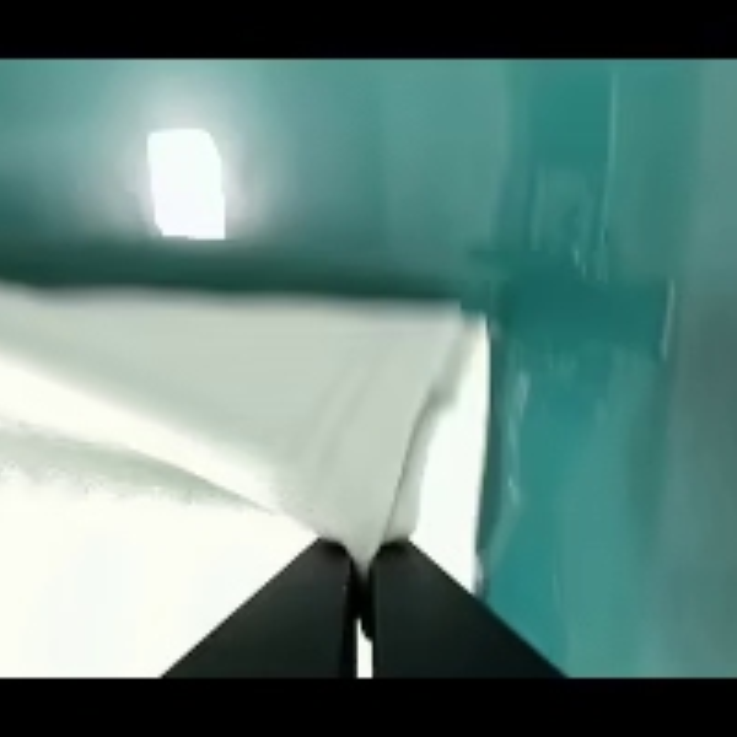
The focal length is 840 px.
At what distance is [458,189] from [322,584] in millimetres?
124

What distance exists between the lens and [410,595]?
0.125 m

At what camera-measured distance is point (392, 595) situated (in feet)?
0.414

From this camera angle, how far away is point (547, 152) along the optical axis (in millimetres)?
216

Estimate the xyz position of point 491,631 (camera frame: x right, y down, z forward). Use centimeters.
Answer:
(1.7, 3.5, 11.3)

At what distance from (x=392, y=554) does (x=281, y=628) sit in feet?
0.110

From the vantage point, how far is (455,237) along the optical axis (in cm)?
22.4

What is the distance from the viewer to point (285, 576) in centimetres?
13.3

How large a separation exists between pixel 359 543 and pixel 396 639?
0.124 ft

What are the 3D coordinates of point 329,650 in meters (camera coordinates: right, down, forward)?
(-0.005, 0.039, 0.115)

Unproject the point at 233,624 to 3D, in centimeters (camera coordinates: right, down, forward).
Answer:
(-1.9, 3.6, 11.5)

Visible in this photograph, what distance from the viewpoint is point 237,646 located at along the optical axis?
108 mm

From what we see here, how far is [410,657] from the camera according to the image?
0.353 feet

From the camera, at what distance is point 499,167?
218 mm

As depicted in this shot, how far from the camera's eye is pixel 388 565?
0.451ft
